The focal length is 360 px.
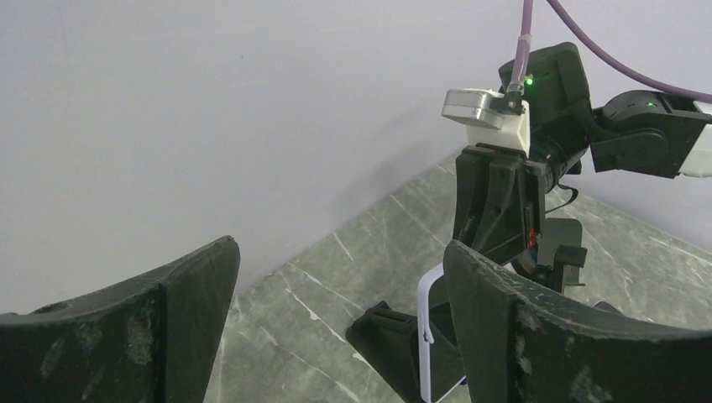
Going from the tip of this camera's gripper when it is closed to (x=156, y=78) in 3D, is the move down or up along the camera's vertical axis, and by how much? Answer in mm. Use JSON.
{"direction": "up", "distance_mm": 113}

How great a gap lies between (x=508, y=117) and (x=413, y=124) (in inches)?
12.91

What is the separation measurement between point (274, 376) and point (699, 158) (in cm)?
45.1

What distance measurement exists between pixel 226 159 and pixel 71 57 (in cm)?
15.0

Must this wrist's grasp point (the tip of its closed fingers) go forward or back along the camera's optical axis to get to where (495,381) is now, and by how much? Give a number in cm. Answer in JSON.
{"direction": "back", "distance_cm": 5.5}

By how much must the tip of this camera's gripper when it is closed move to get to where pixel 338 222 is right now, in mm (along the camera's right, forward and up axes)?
(-20, 433, -12)

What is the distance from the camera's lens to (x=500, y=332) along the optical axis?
91 mm

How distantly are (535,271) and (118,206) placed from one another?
1.287 ft

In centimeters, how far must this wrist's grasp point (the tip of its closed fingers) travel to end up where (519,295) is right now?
7.7

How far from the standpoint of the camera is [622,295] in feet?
1.776

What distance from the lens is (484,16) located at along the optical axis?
2.016 ft

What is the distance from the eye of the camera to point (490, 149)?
0.324m

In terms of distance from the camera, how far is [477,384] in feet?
0.357

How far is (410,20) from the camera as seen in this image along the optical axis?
471 mm

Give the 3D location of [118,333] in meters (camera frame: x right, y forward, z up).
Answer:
(-0.049, 0.074, -0.027)

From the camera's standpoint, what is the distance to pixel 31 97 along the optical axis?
225 millimetres

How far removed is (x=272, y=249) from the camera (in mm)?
488

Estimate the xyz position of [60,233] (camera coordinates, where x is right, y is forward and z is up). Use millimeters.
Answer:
(-228, 277, -23)

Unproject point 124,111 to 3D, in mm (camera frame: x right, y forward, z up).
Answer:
(-173, 269, 69)

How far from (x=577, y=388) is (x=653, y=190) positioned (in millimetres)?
856

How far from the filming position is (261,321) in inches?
17.22

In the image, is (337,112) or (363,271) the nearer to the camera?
(337,112)

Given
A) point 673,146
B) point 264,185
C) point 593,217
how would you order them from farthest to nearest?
point 593,217 → point 264,185 → point 673,146

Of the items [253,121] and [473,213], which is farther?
[253,121]

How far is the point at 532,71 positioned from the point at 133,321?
14.26 inches

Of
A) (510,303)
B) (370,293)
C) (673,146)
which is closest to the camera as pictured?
(510,303)

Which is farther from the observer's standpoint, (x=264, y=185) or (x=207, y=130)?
(x=264, y=185)
